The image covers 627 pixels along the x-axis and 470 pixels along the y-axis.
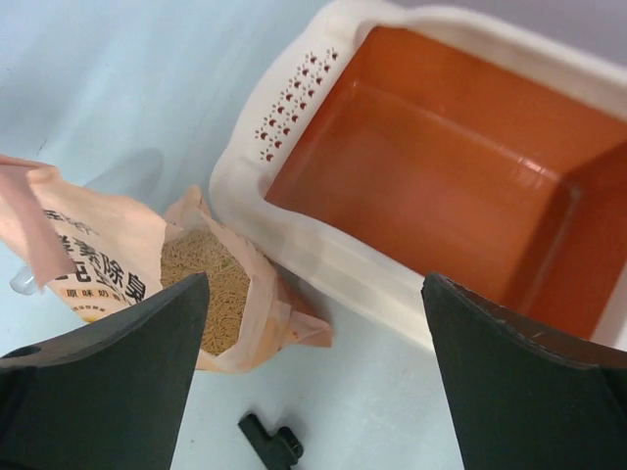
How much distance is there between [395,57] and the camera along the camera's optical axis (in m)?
0.423

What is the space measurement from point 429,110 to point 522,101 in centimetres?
11.0

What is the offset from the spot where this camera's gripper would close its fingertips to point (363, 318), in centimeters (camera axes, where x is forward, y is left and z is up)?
(28.4, -5.7, -8.1)

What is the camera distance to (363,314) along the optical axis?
0.338m

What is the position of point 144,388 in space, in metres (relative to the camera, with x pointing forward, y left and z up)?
(0.094, 0.042, -0.039)

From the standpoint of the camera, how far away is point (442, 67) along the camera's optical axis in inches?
15.89

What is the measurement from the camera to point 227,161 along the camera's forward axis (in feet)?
1.221

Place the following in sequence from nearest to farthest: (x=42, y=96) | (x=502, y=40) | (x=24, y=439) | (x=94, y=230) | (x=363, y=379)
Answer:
(x=24, y=439)
(x=94, y=230)
(x=502, y=40)
(x=363, y=379)
(x=42, y=96)

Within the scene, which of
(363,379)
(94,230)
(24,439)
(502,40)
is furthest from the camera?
(363,379)

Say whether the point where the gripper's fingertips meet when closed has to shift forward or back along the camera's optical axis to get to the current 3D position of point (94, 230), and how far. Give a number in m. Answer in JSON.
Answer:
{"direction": "forward", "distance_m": 0.076}

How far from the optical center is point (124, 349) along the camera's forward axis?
0.085m

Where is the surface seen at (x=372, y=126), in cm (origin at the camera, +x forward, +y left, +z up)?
(48.0, -7.3, 13.2)

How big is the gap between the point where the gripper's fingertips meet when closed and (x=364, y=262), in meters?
0.140

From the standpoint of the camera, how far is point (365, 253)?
282 millimetres

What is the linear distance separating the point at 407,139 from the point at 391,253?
143 mm

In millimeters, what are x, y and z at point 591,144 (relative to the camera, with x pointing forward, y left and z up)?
(389, -284, 89)

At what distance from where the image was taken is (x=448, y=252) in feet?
1.437

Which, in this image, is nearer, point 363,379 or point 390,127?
point 363,379

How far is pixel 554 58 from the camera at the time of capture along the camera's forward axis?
1.033ft

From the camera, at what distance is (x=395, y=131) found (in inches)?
18.71

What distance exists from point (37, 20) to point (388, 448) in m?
0.759

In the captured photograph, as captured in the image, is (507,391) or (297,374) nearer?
(507,391)

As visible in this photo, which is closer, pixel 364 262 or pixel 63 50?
pixel 364 262

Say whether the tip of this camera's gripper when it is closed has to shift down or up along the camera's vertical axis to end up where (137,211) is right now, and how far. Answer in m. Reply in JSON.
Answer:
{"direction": "up", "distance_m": 0.028}

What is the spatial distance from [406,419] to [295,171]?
0.309 m

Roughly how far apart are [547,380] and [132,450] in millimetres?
91

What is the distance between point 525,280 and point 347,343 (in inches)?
8.32
